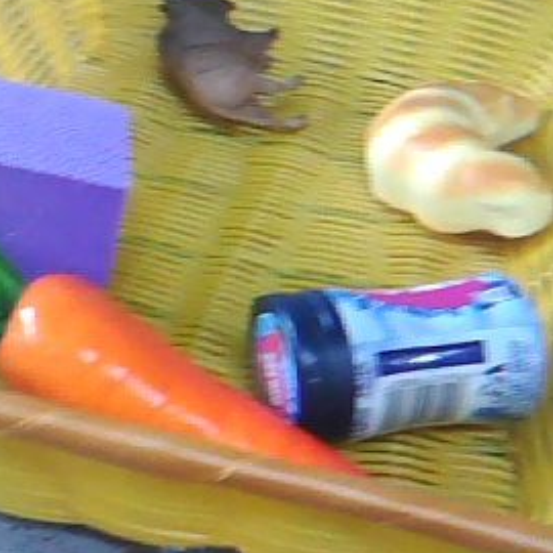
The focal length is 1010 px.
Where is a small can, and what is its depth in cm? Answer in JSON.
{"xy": [353, 363], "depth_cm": 29.1}
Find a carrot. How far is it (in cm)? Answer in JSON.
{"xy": [74, 349], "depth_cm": 28.9}
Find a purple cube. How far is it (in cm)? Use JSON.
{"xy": [33, 154], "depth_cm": 31.6}
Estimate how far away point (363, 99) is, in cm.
51.1
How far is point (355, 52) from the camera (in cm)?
52.4
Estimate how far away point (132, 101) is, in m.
0.480
